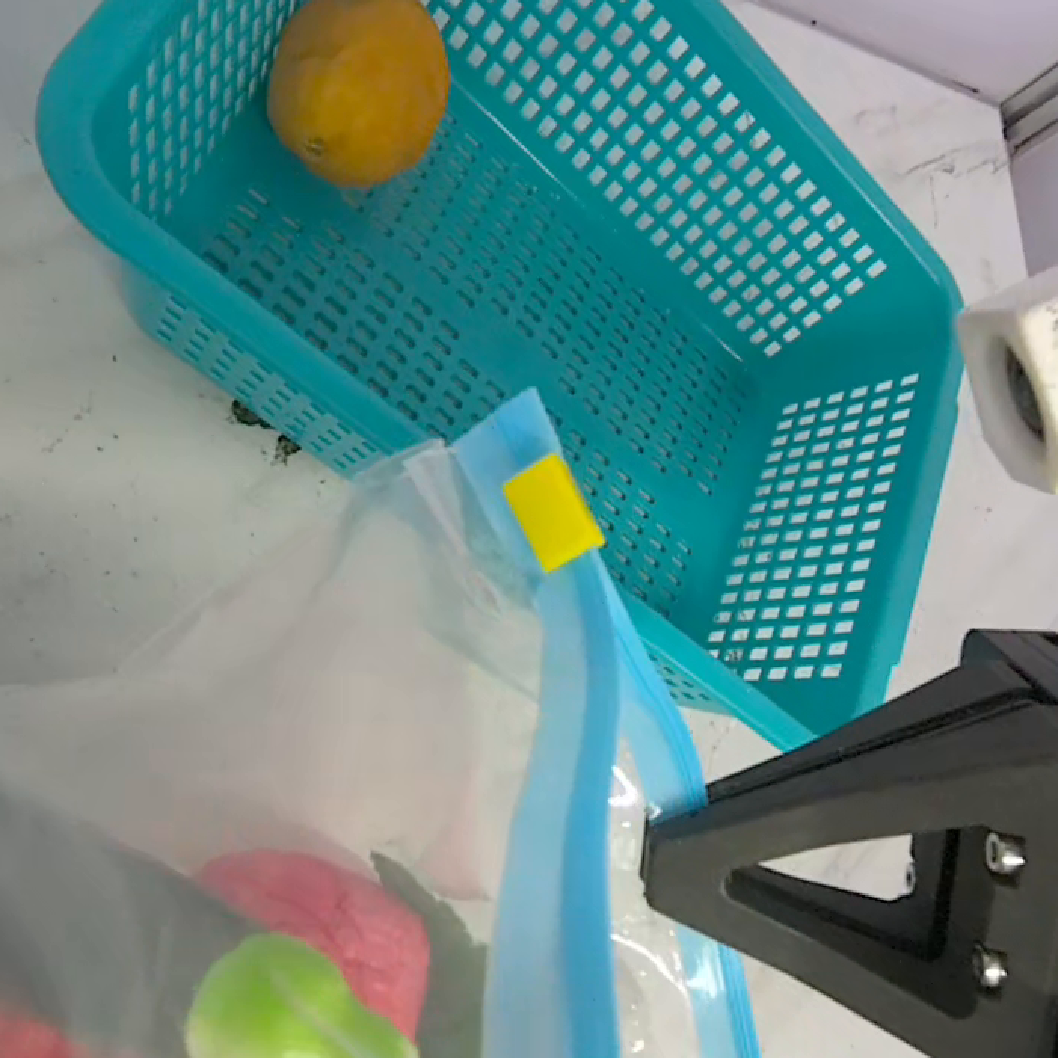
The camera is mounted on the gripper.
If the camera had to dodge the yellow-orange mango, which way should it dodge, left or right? right
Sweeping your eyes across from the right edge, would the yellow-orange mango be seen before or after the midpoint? after
